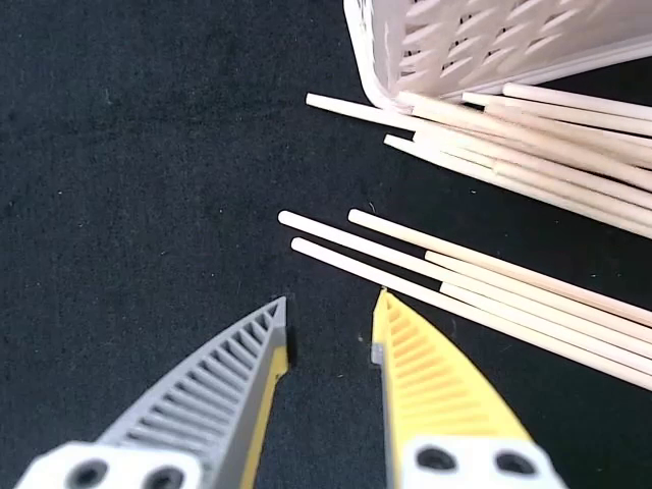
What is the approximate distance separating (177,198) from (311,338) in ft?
0.285

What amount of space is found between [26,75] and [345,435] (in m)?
0.224

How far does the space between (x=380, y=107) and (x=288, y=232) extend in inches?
2.67

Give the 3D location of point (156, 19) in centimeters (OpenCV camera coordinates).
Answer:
(-7.5, -10.3, 22.0)

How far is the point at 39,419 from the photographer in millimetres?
208

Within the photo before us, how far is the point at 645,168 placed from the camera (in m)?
0.188

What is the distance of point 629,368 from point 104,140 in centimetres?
24.4

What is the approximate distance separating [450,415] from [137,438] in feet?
0.187

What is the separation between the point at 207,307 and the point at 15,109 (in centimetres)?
13.5

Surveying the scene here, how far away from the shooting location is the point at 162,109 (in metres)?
0.215

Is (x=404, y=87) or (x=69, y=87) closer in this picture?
(x=404, y=87)

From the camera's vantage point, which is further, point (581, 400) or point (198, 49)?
point (198, 49)

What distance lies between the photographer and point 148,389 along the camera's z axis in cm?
20.4

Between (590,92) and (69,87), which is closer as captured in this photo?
(590,92)

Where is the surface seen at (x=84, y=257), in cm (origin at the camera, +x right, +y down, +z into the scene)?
(-10.6, 0.9, 21.3)

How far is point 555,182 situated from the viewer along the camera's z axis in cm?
18.9

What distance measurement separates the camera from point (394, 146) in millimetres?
200

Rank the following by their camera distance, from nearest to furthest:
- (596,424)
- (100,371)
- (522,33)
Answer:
(522,33) → (596,424) → (100,371)

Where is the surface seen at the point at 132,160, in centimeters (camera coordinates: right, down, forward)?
(-8.4, -3.6, 21.5)

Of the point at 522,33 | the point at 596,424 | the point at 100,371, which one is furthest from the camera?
the point at 100,371

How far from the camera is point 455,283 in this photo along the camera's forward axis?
0.190 metres

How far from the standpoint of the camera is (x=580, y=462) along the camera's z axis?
0.596ft

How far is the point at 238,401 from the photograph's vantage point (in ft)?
0.308
